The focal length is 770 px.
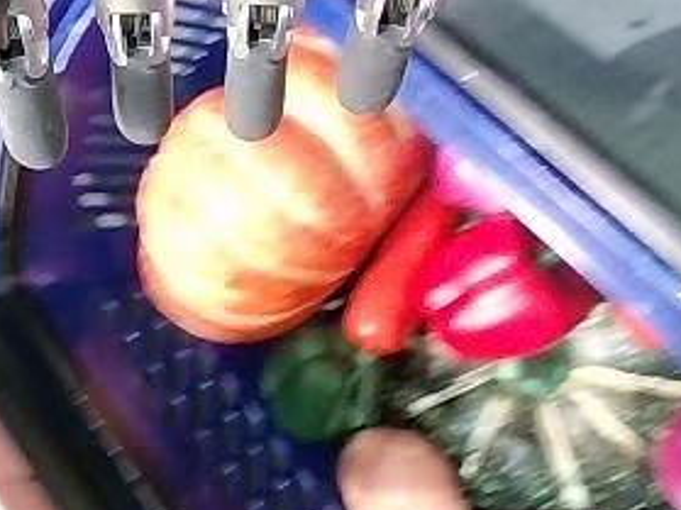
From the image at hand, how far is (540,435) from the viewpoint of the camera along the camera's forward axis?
1.671 ft

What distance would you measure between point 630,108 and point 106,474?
1.460ft

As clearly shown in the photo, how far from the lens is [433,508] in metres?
0.494

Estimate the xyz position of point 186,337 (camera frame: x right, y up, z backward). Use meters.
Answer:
(-0.113, -0.060, -0.560)

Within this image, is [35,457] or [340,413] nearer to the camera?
[35,457]

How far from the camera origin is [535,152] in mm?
301

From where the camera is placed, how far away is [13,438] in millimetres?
404

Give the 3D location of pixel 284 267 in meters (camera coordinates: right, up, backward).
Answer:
(-0.032, -0.007, -0.440)

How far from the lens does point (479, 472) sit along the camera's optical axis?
0.520 metres

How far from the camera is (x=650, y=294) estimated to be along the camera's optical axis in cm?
29.0

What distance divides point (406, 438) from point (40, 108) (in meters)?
0.414

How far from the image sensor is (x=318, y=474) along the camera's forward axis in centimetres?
53.1

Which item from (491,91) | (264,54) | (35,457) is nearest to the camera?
(264,54)

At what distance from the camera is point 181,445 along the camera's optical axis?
48.7 cm

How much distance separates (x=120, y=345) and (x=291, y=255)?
16.3 cm

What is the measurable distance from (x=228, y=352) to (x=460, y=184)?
0.684 feet

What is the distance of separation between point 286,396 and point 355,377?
0.169ft

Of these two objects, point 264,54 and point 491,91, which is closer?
point 264,54

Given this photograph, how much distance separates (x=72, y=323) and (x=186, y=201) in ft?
0.476

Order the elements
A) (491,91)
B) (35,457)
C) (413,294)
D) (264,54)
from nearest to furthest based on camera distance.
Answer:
(264,54) < (491,91) < (35,457) < (413,294)

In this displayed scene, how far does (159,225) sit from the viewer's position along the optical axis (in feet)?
1.446

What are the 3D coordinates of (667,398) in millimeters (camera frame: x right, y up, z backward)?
(181, -83, -487)

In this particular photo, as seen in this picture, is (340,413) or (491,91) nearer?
(491,91)
